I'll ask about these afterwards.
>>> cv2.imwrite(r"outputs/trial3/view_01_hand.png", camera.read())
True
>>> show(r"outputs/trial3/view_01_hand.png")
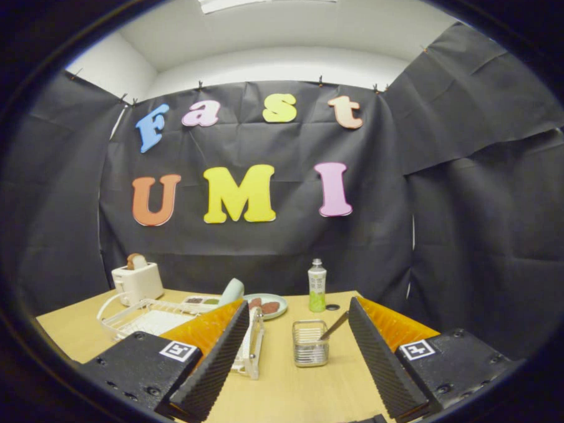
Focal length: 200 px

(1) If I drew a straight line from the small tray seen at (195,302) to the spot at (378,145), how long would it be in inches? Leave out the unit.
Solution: 49.0
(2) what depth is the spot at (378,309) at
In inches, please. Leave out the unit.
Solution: 4.2
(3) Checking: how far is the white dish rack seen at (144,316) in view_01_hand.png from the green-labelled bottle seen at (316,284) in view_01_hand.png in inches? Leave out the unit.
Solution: 23.6
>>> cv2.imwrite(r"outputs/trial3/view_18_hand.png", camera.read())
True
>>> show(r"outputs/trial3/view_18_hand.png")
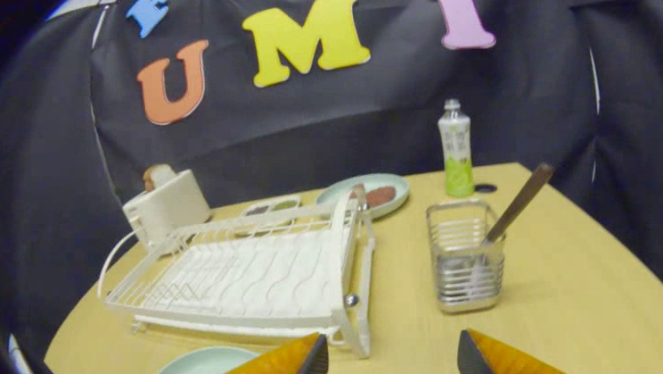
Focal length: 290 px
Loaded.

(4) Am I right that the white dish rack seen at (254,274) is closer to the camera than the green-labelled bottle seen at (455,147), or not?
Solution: Yes
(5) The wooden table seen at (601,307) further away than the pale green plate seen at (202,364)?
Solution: No
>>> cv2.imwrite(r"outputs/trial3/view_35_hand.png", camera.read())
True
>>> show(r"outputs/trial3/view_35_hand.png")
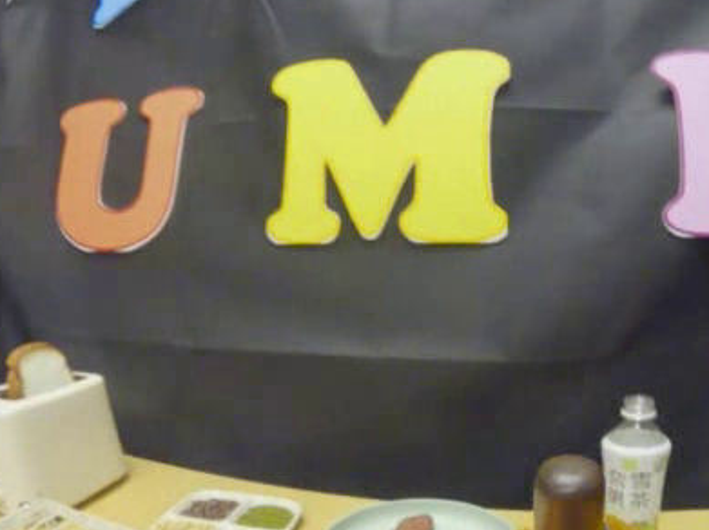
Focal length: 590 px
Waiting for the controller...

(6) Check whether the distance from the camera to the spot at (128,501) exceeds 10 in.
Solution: Yes
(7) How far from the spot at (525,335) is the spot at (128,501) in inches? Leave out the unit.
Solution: 23.9
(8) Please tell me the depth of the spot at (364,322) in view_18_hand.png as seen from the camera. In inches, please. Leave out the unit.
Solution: 10.6
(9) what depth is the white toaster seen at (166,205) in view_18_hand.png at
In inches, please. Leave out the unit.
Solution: 23.8
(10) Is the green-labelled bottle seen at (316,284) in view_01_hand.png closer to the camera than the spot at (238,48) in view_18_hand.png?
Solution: Yes
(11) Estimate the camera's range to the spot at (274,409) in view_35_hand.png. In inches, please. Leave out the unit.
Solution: 33.7
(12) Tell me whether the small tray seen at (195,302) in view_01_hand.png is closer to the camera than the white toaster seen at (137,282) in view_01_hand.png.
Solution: No
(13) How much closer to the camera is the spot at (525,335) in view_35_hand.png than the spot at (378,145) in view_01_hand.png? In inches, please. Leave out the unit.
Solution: 9.3
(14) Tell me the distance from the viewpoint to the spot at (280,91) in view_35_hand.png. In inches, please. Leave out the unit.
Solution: 34.5
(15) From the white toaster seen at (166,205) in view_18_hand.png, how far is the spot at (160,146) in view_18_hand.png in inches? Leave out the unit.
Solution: 17.8
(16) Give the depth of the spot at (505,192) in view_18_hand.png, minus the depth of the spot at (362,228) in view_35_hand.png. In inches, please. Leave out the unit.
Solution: -12.6
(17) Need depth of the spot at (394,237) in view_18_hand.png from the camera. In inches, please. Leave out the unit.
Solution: 17.7
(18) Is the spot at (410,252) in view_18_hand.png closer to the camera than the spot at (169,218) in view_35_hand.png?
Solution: Yes
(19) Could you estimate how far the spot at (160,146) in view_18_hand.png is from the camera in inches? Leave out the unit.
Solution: 36.0
